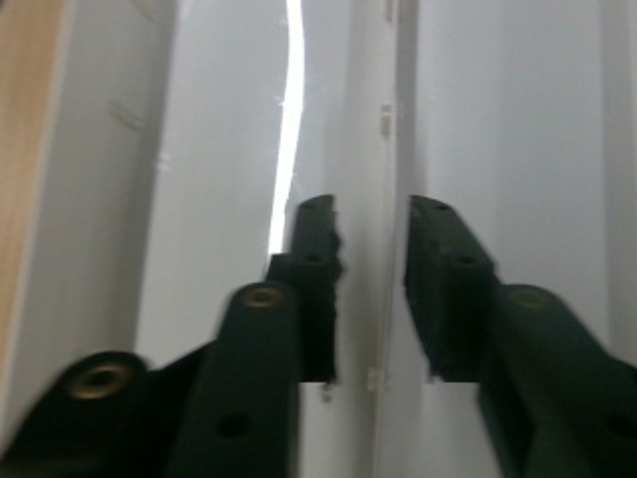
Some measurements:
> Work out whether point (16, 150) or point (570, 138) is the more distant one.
point (16, 150)
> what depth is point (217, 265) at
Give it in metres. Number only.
0.193
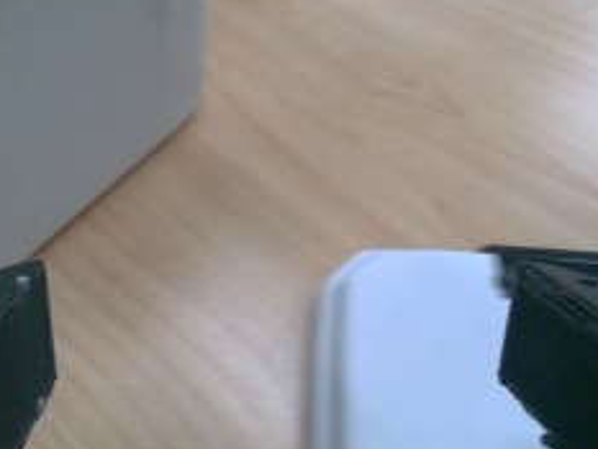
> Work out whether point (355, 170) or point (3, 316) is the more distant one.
point (355, 170)
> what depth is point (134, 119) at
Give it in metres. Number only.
0.209
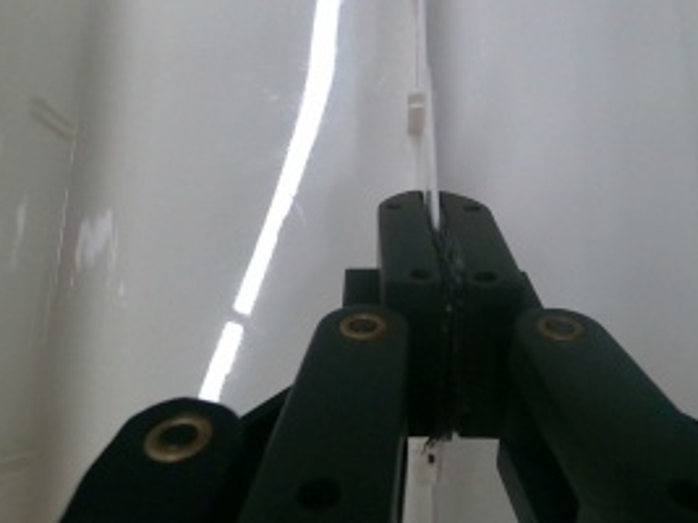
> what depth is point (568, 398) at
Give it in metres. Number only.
0.065
